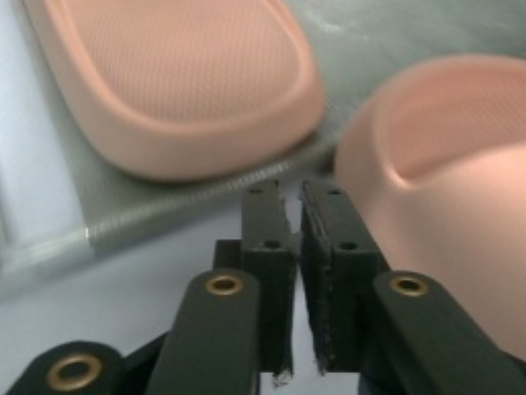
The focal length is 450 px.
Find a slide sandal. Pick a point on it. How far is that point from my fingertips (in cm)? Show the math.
Where the fingertips would meet: pixel (301, 233), depth ≈ 11.2 cm
Slide sandal: pixel (181, 62), depth ≈ 14.1 cm
Forward = object depth - fingertip depth = 14.1 - 11.2 = 2.9 cm
Right of the fingertips ≈ -3.6 cm
Down from the fingertips ≈ -5.4 cm
Straight-line distance = √(forward² + right² + down²) = √(2.9² + (-3.6)² + (-5.4)²) = 7.1 cm
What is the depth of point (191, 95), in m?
0.14
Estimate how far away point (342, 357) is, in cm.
8.4
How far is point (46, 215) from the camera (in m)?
0.15
